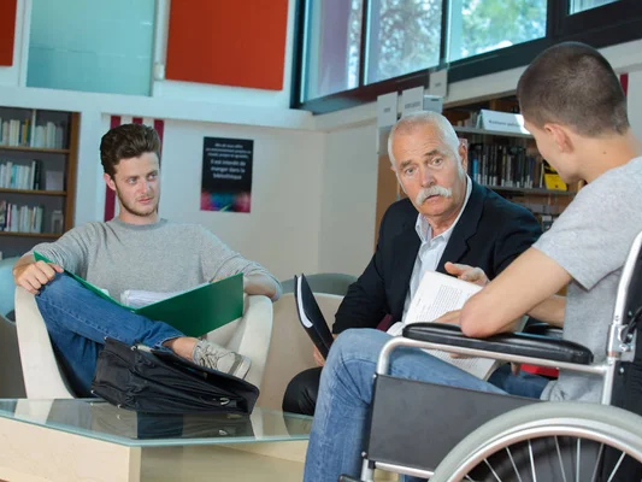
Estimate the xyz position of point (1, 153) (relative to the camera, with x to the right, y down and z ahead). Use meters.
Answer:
(-2.92, -0.80, 8.56)

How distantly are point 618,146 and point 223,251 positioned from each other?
2.00m

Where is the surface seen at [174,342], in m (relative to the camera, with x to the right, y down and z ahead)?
(-0.45, 0.31, 2.85)

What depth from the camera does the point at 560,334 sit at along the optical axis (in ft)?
7.15

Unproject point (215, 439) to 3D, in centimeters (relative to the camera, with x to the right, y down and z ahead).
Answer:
(-26, 48, 228)

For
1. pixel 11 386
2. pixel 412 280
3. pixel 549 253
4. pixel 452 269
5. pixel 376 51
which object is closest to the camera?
pixel 549 253

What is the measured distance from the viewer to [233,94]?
882 cm

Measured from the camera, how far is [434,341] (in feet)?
5.47

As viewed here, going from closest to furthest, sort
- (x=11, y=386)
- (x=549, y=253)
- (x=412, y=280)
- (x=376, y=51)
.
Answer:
(x=549, y=253), (x=412, y=280), (x=11, y=386), (x=376, y=51)

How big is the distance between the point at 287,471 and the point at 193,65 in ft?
21.8

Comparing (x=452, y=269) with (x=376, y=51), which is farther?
(x=376, y=51)

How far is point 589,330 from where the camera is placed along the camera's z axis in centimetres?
170

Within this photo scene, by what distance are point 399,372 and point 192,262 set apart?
1.79m

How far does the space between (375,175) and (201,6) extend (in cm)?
237

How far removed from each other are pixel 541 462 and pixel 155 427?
1.11 metres

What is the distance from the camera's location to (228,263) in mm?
3462

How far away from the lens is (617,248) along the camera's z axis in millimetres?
1623

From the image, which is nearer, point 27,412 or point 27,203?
point 27,412

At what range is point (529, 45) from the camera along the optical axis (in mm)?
5808

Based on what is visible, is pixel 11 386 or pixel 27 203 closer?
pixel 11 386

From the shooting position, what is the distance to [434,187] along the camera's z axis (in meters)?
2.63

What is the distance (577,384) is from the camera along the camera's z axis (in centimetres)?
173

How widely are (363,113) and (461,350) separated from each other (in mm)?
6346
